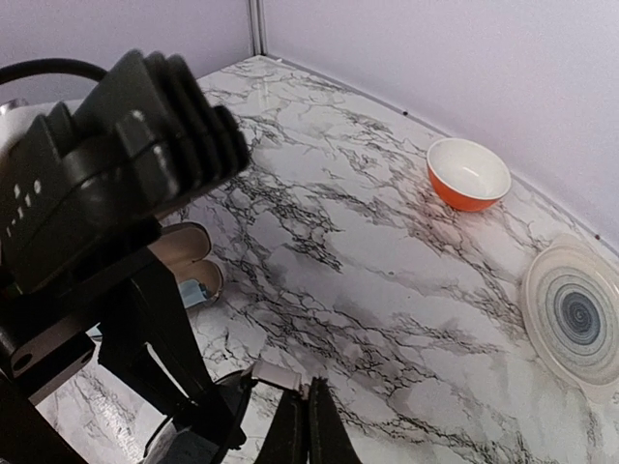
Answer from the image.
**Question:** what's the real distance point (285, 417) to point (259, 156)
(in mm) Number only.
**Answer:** 443

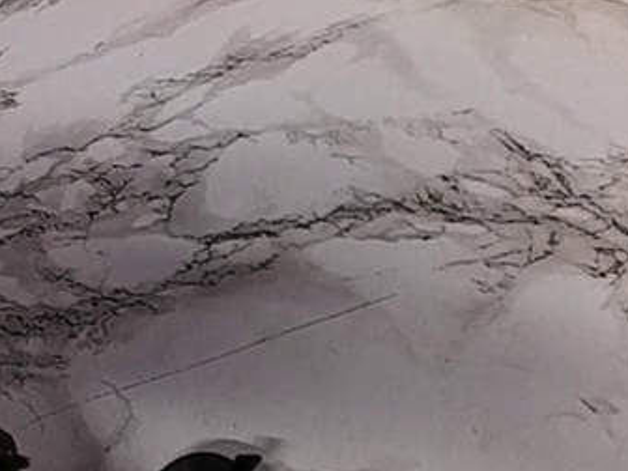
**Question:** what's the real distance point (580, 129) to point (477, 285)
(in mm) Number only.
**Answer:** 80

